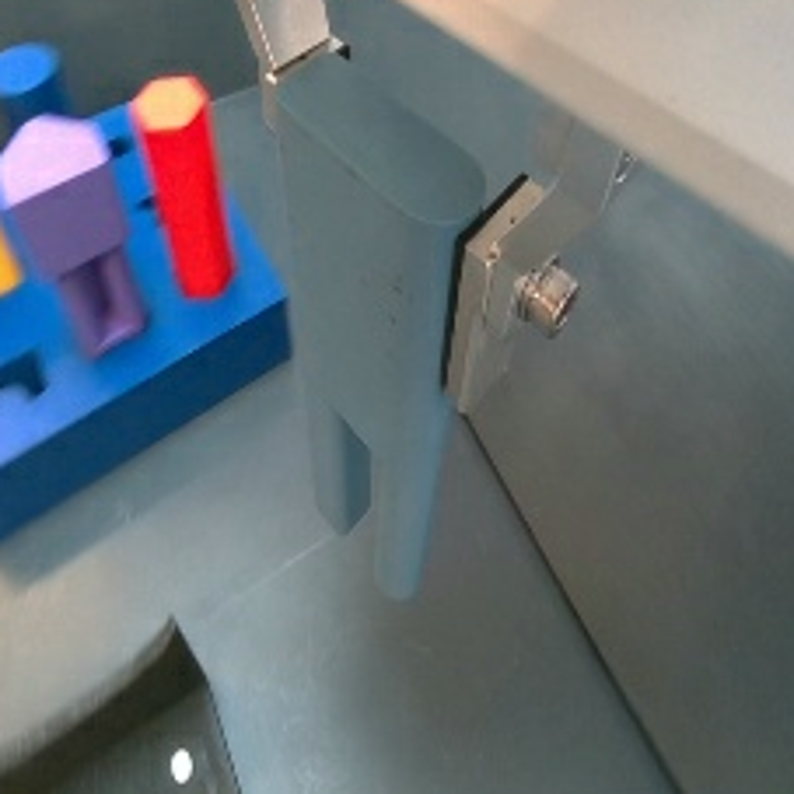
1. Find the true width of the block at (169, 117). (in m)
0.034 m.
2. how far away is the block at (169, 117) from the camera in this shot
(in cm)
30.0 cm.
